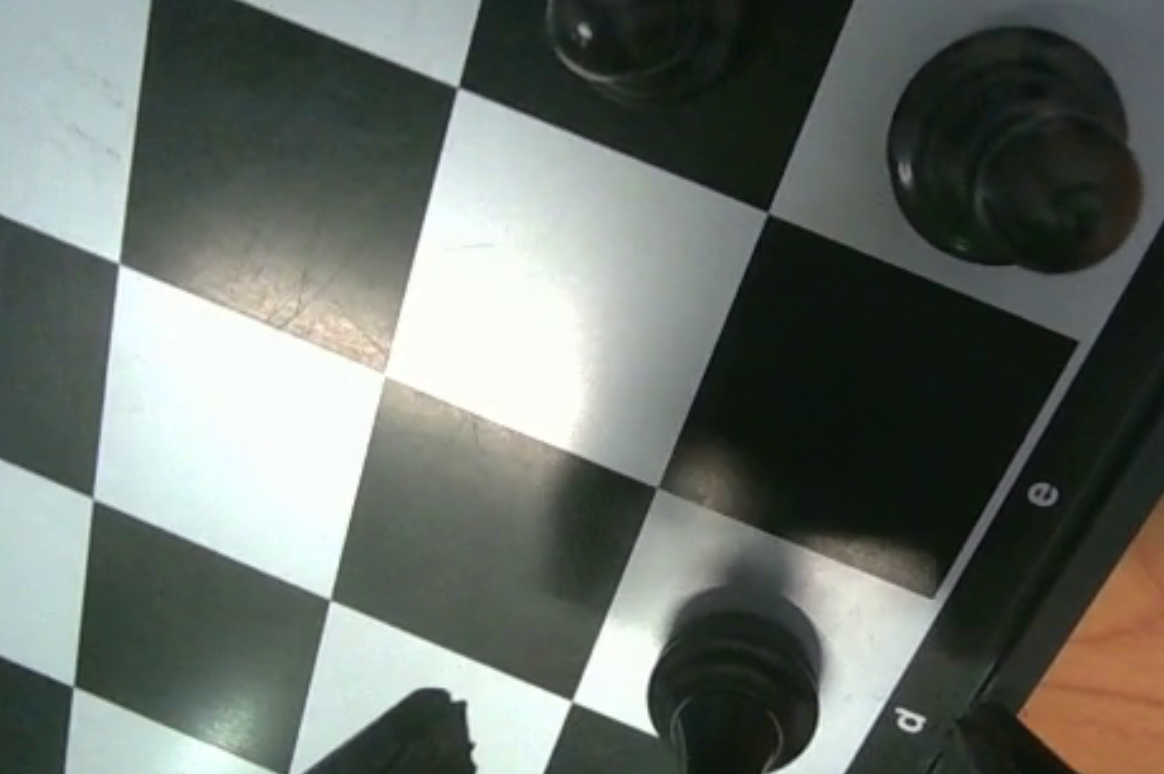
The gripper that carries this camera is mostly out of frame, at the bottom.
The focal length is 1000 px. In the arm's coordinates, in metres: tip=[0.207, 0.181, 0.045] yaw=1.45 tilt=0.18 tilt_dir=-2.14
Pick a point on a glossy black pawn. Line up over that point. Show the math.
Glossy black pawn: at (643, 11)
Going straight down, the gripper lands at: (715, 754)
Error right in the image ≈ -0.004 m
Error up in the image ≈ 0.067 m
Image right, in the arm's axes = (cos(yaw), sin(yaw)) = (cos(1.45), sin(1.45)) = (0.121, 0.993)
Image up, in the arm's axes = (-sin(yaw), cos(yaw)) = (-0.993, 0.121)
Move = error right * image right + error up * image up = -0.004 * (0.121, 0.993) + 0.067 * (-0.993, 0.121) = (-0.067, 0.004) m
New position = tip + move = (0.207, 0.181) + (-0.067, 0.004) = (0.140, 0.185) m
Length of the move = sqrt((-0.067)^2 + 0.004^2) = 0.067 m
Lined up before moving (within 0.02 m)? 0.067 >= 0.02, so no
